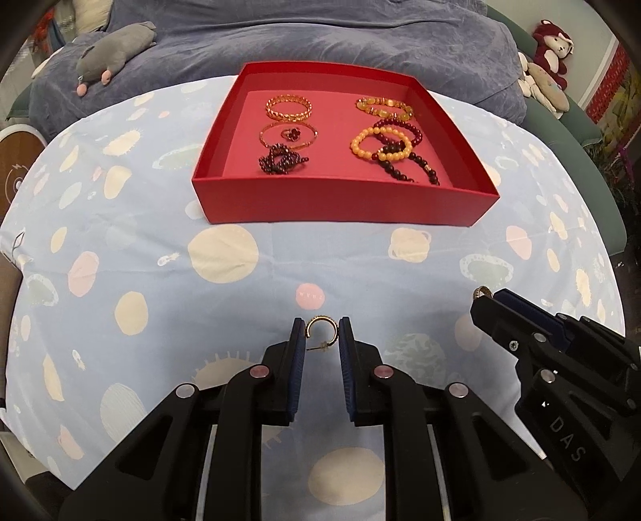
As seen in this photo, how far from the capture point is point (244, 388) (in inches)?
2.72

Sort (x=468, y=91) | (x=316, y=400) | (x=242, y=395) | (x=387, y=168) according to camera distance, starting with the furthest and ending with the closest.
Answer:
1. (x=468, y=91)
2. (x=387, y=168)
3. (x=316, y=400)
4. (x=242, y=395)

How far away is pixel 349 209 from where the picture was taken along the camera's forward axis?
0.587 ft

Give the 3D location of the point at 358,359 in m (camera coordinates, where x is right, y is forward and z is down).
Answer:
(0.014, 0.088, 0.038)

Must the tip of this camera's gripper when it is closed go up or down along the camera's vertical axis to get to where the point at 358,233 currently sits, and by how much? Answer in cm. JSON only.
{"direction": "up", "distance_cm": 5.6}

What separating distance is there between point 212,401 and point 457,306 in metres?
0.181

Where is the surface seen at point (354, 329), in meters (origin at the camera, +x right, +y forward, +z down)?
(0.023, 0.159, 0.046)

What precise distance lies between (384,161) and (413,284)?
127mm

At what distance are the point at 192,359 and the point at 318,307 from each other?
0.093m

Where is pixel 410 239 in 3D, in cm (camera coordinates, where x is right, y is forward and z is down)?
(7.4, 19.5, -1.8)

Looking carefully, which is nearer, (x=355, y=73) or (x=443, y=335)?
(x=443, y=335)

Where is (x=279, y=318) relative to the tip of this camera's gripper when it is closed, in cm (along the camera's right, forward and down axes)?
(-2.7, 2.7, 0.3)

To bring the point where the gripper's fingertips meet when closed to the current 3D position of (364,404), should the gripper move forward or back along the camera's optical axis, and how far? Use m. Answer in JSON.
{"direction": "back", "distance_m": 0.063}

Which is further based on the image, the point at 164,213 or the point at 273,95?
the point at 273,95

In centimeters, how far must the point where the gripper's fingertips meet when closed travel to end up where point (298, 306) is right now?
3.5

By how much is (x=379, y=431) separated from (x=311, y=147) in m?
0.254

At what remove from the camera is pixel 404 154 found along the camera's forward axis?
0.742 feet

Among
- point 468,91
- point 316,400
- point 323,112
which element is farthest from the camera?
point 468,91

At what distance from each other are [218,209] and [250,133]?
0.402 ft

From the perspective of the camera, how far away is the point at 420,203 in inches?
6.91

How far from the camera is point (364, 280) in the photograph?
175 millimetres

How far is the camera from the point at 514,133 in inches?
14.11

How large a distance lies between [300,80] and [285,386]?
35.5cm

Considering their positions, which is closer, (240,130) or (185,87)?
(240,130)

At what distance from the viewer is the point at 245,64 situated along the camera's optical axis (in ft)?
0.778

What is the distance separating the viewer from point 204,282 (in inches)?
6.33

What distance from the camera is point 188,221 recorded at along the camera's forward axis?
0.591 feet
